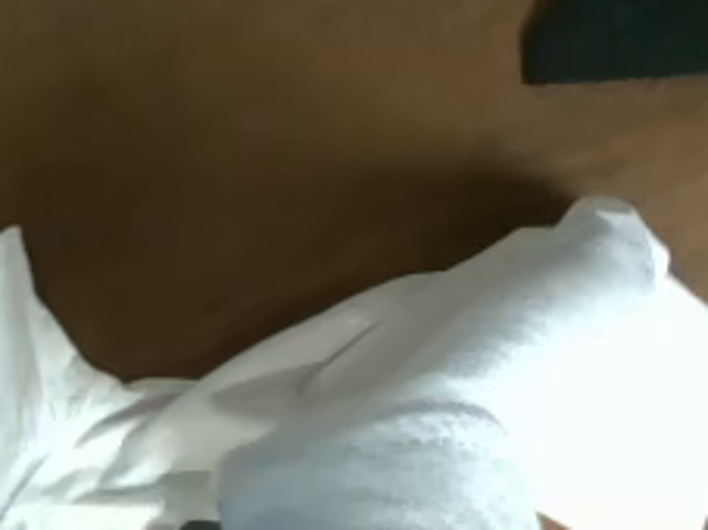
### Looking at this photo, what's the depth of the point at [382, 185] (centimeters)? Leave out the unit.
47.3

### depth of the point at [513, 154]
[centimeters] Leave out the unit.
46.8

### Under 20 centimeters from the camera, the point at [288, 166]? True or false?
False.

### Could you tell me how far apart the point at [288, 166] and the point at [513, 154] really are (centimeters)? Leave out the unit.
10.3

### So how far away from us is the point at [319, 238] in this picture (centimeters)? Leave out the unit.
47.5

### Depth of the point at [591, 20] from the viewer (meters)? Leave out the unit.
0.463

